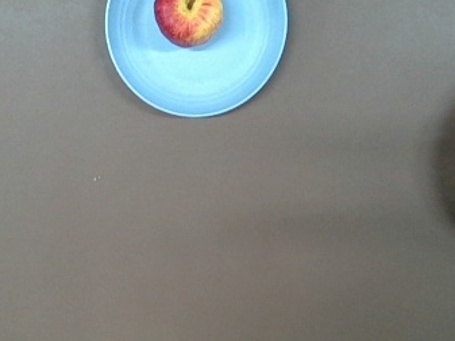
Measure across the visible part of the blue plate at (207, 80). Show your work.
True span ≈ 19.8 cm
Edges: (105, 22), (286, 22)
Span in pixels = 286 - 105 = 181 px
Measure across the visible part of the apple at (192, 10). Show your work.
True span ≈ 6.9 cm
Edges: (154, 10), (222, 10)
Span in pixels = 222 - 154 = 68 px
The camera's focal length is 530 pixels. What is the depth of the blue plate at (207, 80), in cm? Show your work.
Distance = focal length * true span / span in pixels = 530 * 19.8 / 181 = 58.0 cm
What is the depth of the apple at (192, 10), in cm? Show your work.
Distance = focal length * true span / span in pixels = 530 * 6.9 / 68 = 53.8 cm
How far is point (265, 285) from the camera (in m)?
0.67
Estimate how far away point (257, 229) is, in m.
0.65
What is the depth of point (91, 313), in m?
0.69
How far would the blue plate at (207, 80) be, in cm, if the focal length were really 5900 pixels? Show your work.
Distance = focal length * true span / span in pixels = 5900 * 19.8 / 181 = 645.4 cm
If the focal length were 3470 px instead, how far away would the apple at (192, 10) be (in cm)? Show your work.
Distance = focal length * true span / span in pixels = 3470 * 6.9 / 68 = 352.1 cm
